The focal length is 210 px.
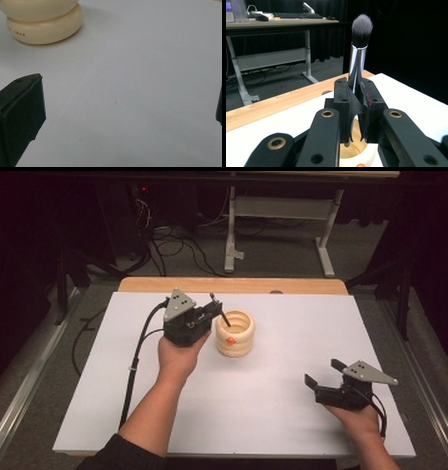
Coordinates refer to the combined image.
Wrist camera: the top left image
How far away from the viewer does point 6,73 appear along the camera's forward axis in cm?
23.0

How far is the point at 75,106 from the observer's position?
19.0cm

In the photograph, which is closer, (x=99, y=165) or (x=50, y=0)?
(x=99, y=165)

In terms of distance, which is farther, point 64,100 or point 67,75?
point 67,75

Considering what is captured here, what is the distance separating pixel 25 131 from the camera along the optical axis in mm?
81

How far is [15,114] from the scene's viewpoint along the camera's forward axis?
7.3 cm

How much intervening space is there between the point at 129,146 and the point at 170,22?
8.05 inches

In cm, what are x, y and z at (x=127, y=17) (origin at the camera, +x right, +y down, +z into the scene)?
(2.5, -10.0, 31.1)

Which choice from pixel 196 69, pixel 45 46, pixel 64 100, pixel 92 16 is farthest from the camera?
pixel 92 16

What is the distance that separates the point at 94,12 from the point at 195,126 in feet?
0.78

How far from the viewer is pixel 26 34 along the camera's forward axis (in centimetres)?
24.8

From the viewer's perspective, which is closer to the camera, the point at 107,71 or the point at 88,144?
the point at 88,144

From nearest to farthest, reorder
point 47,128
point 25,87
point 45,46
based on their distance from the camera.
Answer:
point 25,87 → point 47,128 → point 45,46

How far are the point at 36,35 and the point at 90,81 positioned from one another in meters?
0.09

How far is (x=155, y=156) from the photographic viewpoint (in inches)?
5.99

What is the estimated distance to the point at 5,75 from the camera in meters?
0.23

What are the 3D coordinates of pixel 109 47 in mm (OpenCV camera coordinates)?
(-2, -45, 256)

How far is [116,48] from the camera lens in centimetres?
25.3

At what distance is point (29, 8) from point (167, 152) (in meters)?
0.20

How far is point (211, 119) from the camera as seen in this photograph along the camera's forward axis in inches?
6.79

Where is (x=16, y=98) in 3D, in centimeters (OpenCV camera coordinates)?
(-3.4, 0.5, 7.5)

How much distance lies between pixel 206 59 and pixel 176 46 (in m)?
0.04

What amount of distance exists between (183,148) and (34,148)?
0.372 feet
